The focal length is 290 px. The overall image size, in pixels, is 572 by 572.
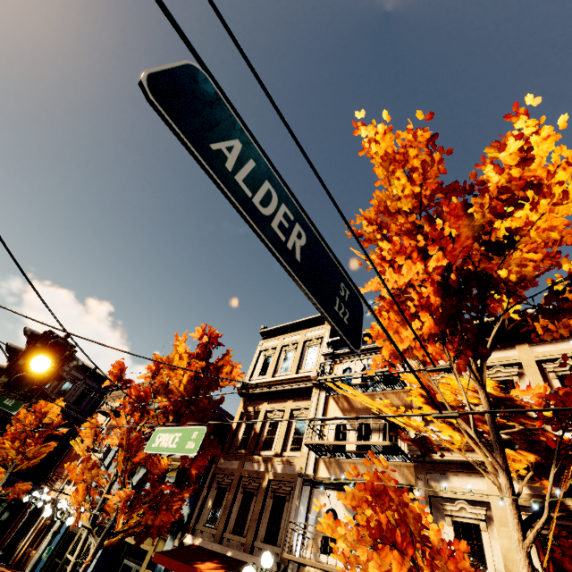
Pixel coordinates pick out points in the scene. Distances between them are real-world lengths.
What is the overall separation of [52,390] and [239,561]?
27285 millimetres

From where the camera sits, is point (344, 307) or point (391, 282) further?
point (391, 282)

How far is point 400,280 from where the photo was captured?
4.84 m

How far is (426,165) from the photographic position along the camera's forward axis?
5.00 metres

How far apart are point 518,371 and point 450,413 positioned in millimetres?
8110

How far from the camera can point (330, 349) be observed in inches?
554

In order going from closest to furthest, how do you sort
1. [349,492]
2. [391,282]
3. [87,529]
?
1. [349,492]
2. [391,282]
3. [87,529]

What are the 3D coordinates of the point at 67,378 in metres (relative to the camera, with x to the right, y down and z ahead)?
(-3.34, 1.42, 4.38)

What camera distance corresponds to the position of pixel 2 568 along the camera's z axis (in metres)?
16.2

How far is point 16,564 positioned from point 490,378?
28.3 m

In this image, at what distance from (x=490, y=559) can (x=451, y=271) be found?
6.78 m

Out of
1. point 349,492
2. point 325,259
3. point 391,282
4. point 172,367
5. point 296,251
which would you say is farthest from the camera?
point 172,367

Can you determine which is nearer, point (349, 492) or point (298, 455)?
point (349, 492)

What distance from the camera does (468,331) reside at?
218 inches

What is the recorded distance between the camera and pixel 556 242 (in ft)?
15.4

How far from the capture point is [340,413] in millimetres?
11609

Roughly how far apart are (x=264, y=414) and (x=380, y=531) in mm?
11204

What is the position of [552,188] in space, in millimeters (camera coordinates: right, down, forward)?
(4249, -1559, 4555)

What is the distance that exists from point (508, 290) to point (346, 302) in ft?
16.0

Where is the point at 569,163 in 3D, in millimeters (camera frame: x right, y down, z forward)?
(4372, -1893, 4406)

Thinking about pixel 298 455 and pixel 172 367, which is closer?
pixel 298 455

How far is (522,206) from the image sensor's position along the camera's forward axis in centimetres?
432

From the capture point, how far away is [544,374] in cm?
834
